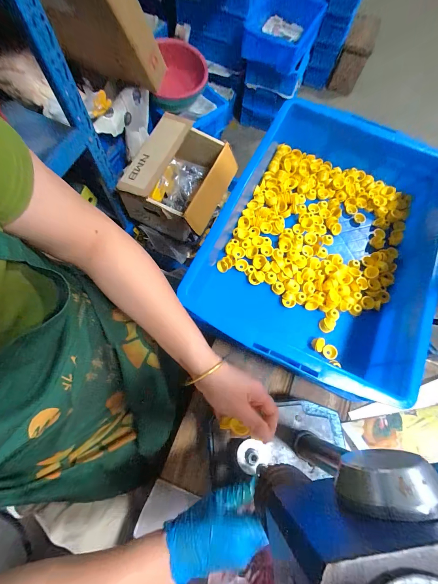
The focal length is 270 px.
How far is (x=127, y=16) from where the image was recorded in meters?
0.587

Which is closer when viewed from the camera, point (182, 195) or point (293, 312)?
point (293, 312)

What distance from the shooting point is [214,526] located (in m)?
0.281

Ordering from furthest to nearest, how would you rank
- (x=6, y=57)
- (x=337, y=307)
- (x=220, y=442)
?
(x=6, y=57) → (x=337, y=307) → (x=220, y=442)

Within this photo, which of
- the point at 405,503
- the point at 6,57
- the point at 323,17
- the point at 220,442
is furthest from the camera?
the point at 323,17

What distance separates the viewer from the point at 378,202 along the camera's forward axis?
0.572m

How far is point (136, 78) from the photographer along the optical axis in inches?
30.34

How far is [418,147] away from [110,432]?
0.752 meters

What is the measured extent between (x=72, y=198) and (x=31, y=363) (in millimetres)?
167

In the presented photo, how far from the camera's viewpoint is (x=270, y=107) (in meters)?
1.240

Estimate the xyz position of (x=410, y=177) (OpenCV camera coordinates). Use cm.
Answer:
(40.6, -24.4, 56.9)

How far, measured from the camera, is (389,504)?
112mm

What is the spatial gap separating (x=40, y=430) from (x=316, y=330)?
16.68 inches

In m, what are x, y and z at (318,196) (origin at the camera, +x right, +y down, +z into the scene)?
(0.216, -0.206, 0.581)

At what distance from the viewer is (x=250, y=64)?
1.086m

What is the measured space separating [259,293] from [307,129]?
0.364 m

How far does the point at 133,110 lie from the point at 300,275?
74.0 centimetres

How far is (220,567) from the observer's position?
10.94 inches

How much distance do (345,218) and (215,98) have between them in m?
0.797

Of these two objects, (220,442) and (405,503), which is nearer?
(405,503)

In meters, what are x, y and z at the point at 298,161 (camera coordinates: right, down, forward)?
(0.177, -0.291, 0.598)

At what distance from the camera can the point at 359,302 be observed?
19.50 inches
